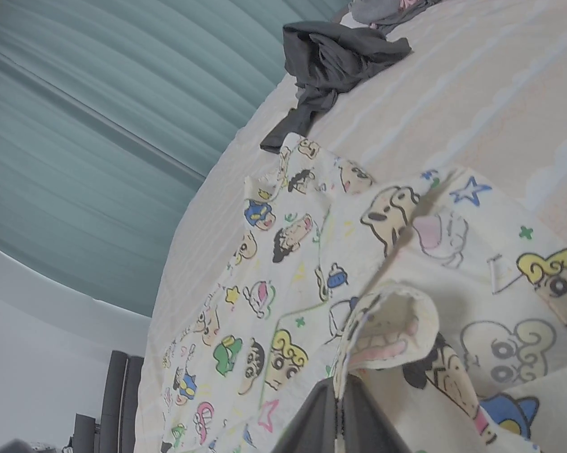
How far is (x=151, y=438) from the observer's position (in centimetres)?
39.2

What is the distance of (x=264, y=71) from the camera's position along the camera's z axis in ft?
4.38

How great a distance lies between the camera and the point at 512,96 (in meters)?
0.11

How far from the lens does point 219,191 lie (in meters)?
0.80

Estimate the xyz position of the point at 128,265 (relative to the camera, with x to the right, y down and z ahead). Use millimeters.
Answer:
(-1422, 309, 1958)

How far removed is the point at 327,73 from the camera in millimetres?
357

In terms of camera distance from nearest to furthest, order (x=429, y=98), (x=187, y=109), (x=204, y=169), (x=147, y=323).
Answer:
(x=429, y=98), (x=187, y=109), (x=204, y=169), (x=147, y=323)

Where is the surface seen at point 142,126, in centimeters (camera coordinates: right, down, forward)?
(-92.3, -65.0, 138.5)

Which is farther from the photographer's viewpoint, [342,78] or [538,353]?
[342,78]

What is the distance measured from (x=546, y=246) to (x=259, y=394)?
21.7 cm

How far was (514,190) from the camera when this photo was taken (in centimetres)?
9.3

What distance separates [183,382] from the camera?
0.28 metres

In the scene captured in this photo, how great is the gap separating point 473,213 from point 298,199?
190 millimetres

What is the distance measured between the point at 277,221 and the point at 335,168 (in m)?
0.10

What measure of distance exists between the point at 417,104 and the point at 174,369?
56.6 centimetres

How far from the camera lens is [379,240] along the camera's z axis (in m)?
0.13

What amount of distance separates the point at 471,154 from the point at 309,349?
18.1cm

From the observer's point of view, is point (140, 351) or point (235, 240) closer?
point (235, 240)

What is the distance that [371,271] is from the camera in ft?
0.43

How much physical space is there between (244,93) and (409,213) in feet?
5.07

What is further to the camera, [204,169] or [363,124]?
[204,169]

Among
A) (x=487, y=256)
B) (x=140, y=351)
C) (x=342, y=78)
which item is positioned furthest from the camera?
(x=140, y=351)

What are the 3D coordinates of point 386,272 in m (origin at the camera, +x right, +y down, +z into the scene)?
(0.064, 0.028, 0.133)
